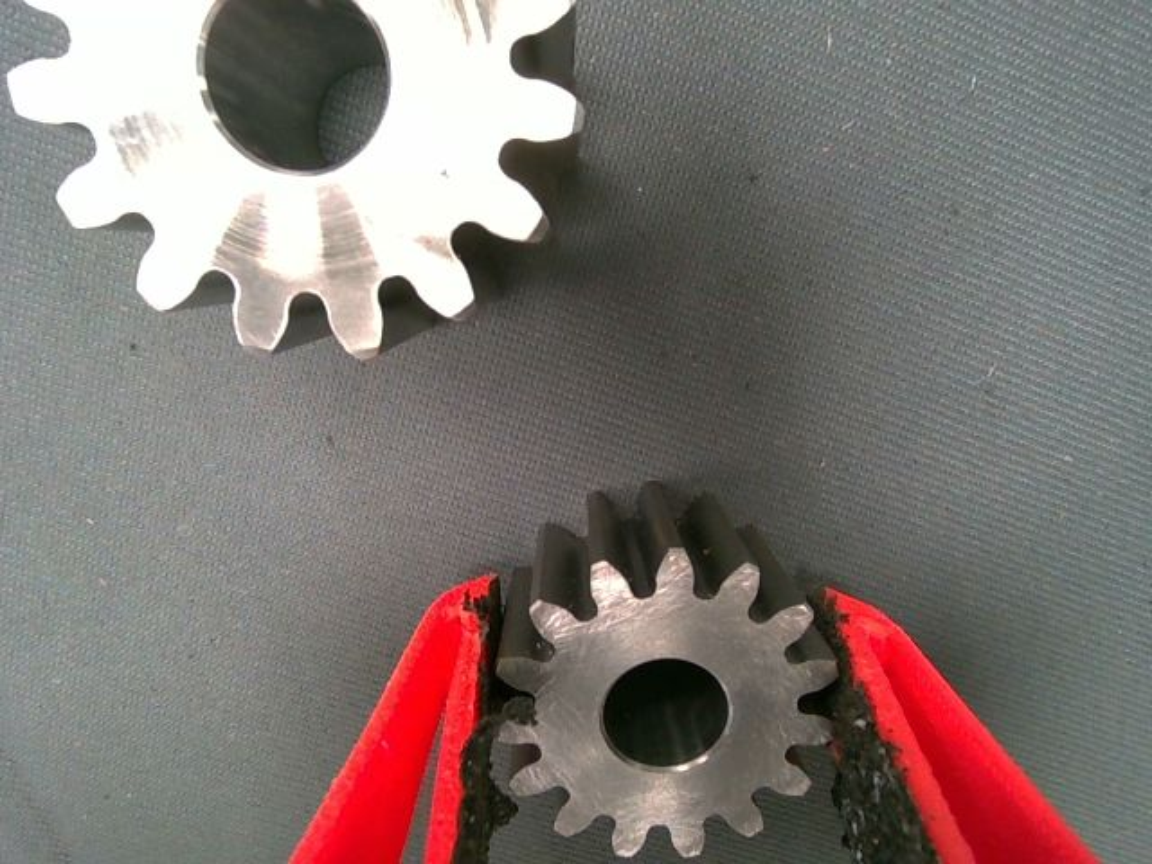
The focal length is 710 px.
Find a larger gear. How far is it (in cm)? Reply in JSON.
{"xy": [661, 643], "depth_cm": 7.8}
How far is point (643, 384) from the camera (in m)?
0.10
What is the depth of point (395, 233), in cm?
6.6
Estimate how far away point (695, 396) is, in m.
0.10
